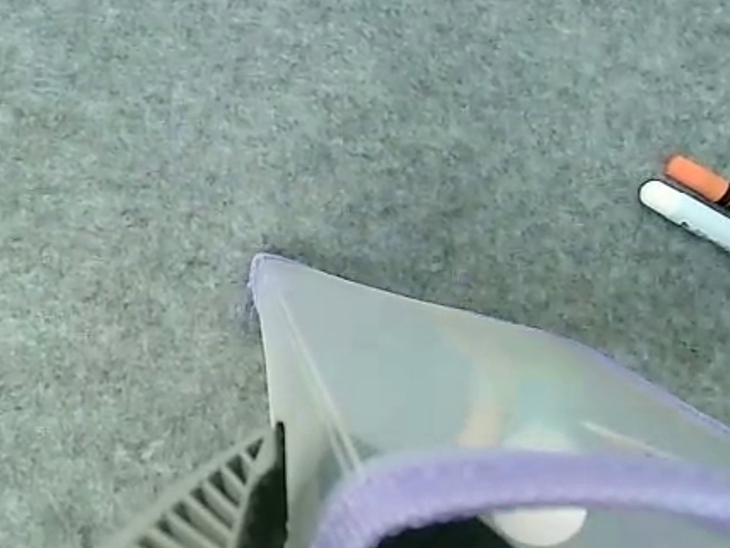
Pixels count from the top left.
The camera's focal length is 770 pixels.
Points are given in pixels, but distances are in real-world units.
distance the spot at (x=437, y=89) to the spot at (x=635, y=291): 5 inches
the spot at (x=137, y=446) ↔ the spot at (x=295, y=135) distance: 5 inches
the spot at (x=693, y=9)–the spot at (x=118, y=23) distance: 10 inches
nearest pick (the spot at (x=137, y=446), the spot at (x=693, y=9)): The spot at (x=137, y=446)
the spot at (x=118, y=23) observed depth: 12 inches
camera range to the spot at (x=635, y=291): 13 inches
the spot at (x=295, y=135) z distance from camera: 12 inches
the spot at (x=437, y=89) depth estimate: 13 inches
